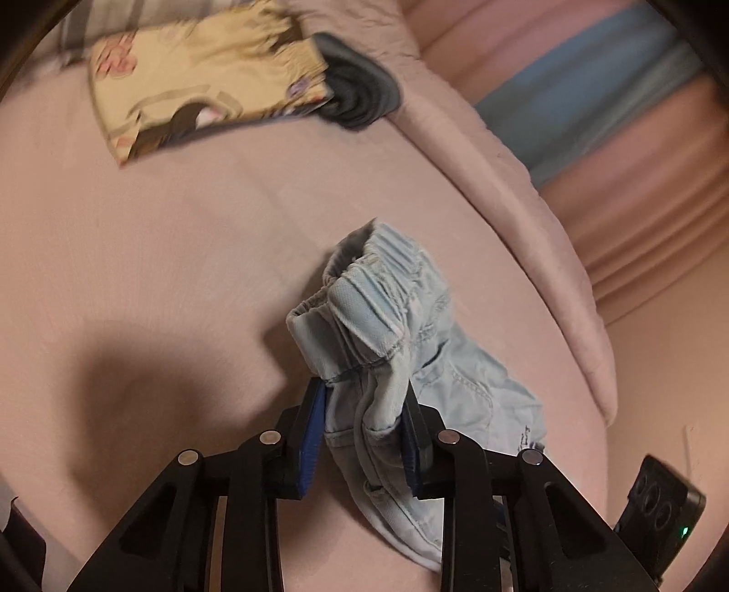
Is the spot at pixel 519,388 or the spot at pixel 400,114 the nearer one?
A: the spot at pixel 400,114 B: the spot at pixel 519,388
B
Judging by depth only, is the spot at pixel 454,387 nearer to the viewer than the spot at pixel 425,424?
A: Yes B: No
B
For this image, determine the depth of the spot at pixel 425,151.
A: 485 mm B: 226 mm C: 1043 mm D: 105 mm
A
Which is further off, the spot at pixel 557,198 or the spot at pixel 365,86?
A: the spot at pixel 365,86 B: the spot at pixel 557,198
B
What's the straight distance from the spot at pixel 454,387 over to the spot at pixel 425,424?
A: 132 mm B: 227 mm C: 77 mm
A
